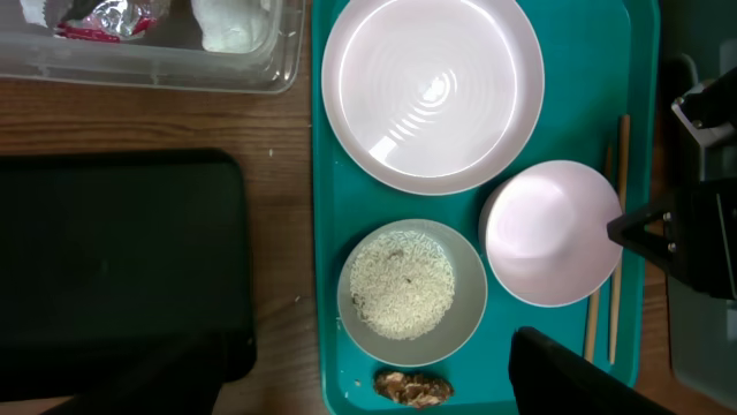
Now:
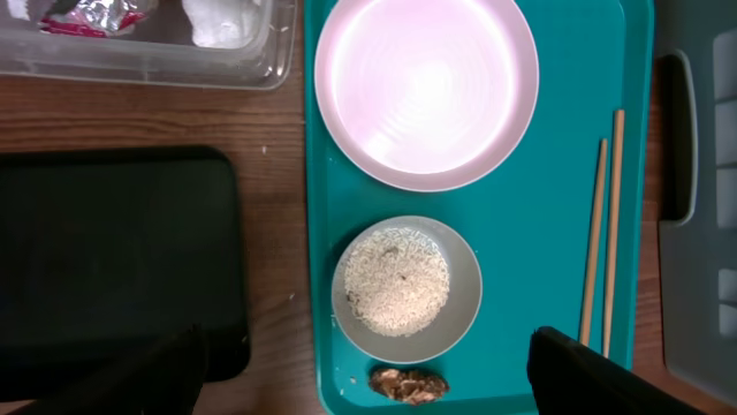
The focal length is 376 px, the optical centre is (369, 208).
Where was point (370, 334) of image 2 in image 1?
[375, 337]
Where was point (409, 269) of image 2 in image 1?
[414, 272]
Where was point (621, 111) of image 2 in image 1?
[627, 116]
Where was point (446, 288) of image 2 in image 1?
[451, 292]
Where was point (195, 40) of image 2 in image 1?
[204, 45]
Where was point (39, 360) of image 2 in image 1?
[48, 360]
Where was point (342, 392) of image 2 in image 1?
[347, 395]
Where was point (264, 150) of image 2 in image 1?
[271, 153]
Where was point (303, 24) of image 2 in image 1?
[310, 29]
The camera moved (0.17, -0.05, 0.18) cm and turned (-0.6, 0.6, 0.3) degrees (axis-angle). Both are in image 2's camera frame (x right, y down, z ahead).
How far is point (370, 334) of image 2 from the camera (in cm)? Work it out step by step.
Same point in image 1: (375, 337)
Lens distortion: small
Without the rotation = (375, 337) rotated by (0.6, -0.6, -0.3) degrees = (372, 333)
Shift in x = 372 − 370 = 2 px, too small to triangulate
Depth ≈ 31.5 cm
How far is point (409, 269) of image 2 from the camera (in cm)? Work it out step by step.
Same point in image 1: (414, 272)
Lens distortion: small
Without the rotation = (414, 272) rotated by (0.6, -0.6, -0.3) degrees = (410, 268)
Shift in x = 410 − 409 = 1 px, too small to triangulate
Depth ≈ 32.3 cm
